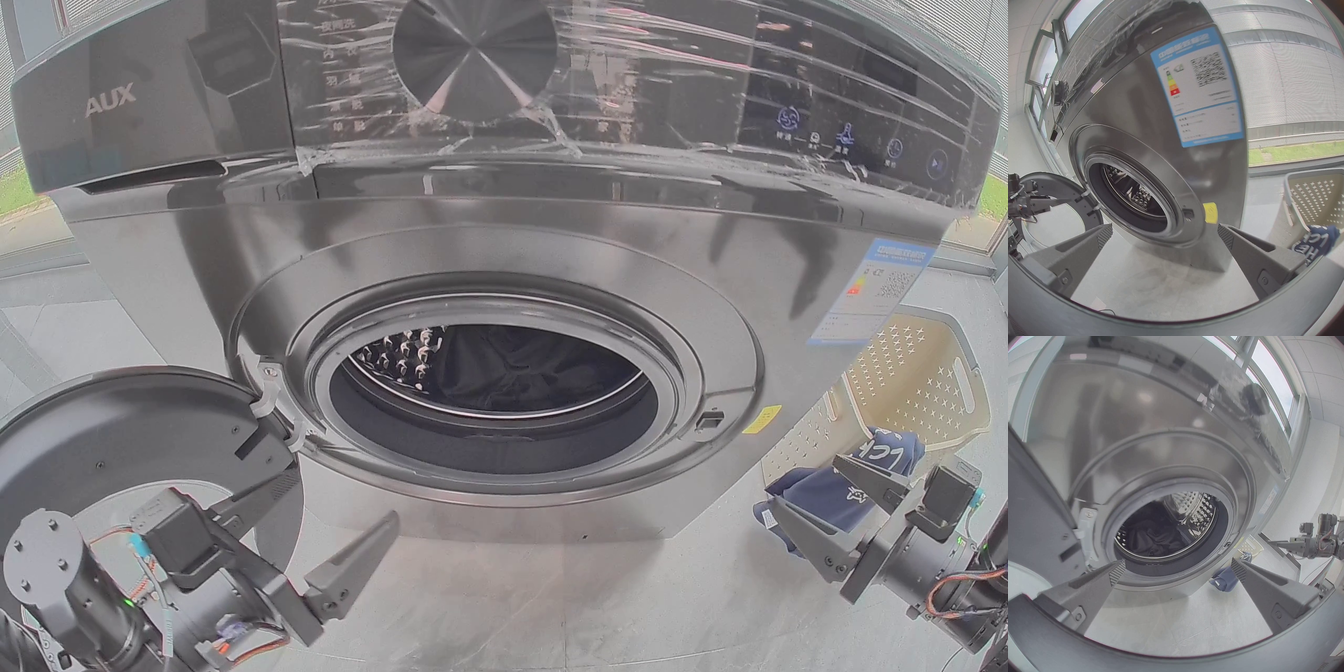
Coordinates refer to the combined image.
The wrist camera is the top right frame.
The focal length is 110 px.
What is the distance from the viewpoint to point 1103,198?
0.363 metres

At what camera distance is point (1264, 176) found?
81.8 cm

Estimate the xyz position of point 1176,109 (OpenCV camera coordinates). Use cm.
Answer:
(0.1, -6.1, 11.1)

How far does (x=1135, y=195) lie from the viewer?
19.56 inches

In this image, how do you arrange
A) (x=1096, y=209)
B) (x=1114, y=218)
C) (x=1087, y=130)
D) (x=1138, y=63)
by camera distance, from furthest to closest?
(x=1114, y=218) → (x=1096, y=209) → (x=1087, y=130) → (x=1138, y=63)

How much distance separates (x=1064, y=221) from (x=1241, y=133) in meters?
0.543

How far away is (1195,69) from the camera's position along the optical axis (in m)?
0.084

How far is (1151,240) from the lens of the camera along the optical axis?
1.277 ft

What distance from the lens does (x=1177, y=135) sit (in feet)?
0.419

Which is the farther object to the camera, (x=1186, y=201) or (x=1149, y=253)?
(x=1149, y=253)

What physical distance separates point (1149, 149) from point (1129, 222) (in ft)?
1.174

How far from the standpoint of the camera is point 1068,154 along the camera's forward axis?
266 mm

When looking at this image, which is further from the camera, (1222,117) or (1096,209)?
(1096,209)

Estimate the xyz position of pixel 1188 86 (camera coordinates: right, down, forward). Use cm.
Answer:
(1.3, -7.8, 9.4)

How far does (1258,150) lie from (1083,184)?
44.87 inches

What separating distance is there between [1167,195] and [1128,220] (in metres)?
0.293

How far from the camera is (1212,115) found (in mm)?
104
